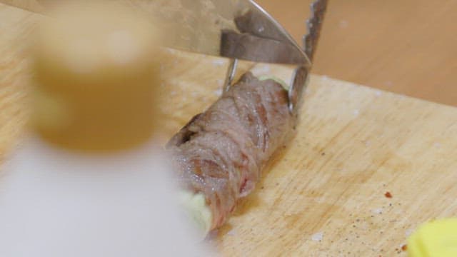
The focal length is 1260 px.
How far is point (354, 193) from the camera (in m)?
0.725
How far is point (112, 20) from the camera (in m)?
0.407
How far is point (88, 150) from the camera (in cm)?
40.9
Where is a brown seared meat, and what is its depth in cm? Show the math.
Pixel: (232, 143)
Opposite edges: (198, 191), (275, 81)
Apparent size = √((275 - 198)² + (191 - 81)²) = 134 px
Real size ≈ 7.5 cm
Distance = focal length · real size / apparent size = 1260 · 7.5 / 134 = 70.5 cm
